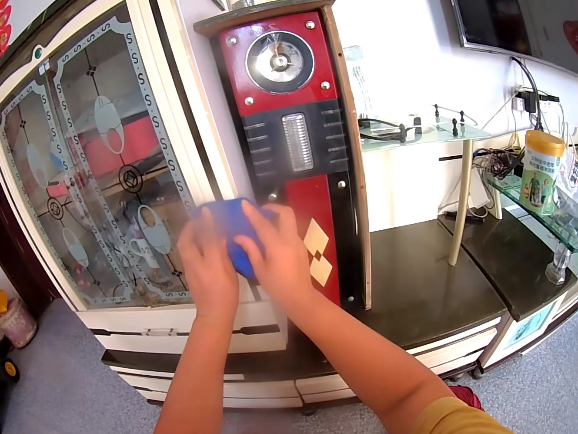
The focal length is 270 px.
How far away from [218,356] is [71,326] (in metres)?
1.58

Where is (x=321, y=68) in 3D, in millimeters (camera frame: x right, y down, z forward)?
(55, -231, 370)

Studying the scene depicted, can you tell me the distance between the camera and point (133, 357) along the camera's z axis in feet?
1.85

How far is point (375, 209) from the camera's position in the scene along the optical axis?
866 mm

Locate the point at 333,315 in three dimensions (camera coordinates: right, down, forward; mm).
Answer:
(62, 131, 341)

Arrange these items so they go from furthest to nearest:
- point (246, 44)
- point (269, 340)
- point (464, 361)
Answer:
1. point (464, 361)
2. point (269, 340)
3. point (246, 44)

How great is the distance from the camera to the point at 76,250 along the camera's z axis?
1.375 feet

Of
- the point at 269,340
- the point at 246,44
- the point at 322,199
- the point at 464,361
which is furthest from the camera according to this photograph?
the point at 464,361

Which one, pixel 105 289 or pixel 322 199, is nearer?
pixel 322 199

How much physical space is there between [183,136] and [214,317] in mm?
250

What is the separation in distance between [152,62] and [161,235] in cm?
27.4

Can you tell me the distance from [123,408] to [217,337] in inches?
33.90

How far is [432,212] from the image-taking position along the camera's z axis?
0.86 meters

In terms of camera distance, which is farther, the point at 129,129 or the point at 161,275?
the point at 161,275

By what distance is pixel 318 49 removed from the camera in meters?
0.35

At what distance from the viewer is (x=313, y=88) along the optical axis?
15.13 inches

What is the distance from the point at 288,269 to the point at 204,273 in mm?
113

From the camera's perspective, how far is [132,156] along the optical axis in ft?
1.72

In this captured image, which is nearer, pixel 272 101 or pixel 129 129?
pixel 272 101

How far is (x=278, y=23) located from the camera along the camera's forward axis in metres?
0.33

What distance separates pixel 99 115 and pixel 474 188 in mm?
1020

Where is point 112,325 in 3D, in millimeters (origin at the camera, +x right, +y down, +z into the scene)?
(-430, 265, 515)

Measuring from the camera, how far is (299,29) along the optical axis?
0.34 m
